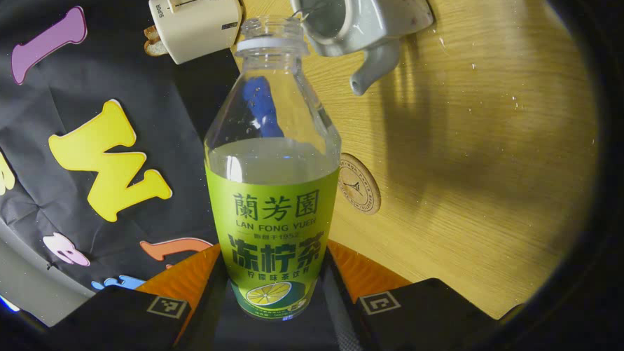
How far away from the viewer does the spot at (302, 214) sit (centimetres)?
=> 8.1
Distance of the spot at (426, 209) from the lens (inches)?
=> 9.3
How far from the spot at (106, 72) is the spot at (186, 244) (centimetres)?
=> 61.5
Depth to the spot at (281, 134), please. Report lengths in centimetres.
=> 7.4
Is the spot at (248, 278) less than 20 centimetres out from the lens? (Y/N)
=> Y
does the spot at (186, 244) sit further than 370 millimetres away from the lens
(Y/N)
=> Y
